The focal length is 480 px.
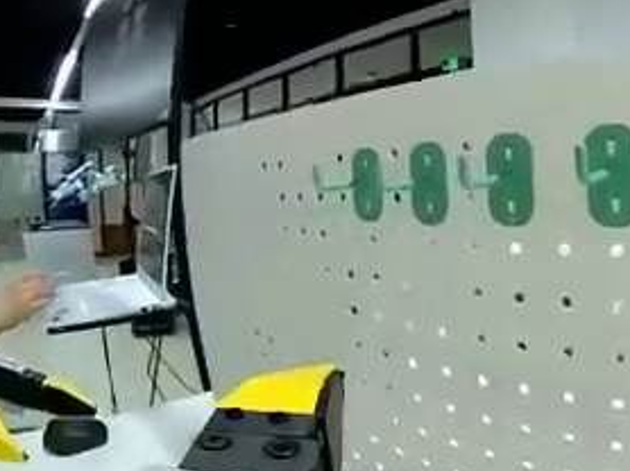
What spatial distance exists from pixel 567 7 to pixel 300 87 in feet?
11.141

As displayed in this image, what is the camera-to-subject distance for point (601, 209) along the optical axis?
0.178m

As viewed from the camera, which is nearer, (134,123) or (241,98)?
(134,123)

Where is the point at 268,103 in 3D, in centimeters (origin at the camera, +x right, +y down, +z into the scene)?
(-59.2, -151.1, 552.2)

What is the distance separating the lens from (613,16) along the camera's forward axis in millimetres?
2118

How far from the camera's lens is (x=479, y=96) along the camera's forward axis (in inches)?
8.68

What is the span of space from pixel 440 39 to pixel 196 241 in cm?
359.9

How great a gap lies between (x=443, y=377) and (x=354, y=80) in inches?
177.96

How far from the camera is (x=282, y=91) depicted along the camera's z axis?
528.9 centimetres

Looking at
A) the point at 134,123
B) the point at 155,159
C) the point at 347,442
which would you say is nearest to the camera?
the point at 347,442

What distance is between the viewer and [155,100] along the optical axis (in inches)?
28.54

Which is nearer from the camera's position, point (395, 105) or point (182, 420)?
point (395, 105)

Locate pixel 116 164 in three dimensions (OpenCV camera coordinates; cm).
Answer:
(-216.8, -63.4, 480.4)

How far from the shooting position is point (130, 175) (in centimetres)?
377.9

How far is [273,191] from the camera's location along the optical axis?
0.391 metres

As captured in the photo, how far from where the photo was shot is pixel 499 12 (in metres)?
2.507

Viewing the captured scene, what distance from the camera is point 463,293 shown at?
0.248 meters

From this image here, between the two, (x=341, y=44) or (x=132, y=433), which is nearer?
(x=132, y=433)

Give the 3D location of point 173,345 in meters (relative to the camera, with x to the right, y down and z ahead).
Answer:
(-1.030, 0.775, 3.224)

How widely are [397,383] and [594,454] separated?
13.5 centimetres

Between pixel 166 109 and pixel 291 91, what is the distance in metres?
4.817

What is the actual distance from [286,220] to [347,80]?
445.4 centimetres

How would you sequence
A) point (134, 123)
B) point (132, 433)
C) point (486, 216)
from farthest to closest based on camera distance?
point (134, 123)
point (132, 433)
point (486, 216)
